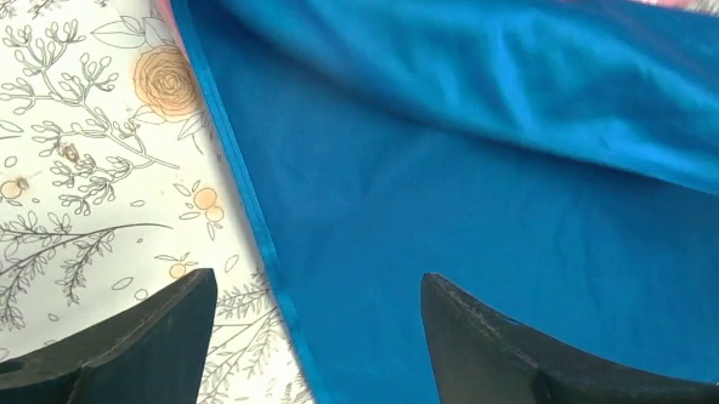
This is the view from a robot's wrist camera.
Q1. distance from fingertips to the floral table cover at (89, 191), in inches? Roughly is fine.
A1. ~6 in

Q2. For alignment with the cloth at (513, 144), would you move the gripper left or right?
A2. right

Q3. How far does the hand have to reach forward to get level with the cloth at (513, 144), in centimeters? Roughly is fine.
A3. ~17 cm

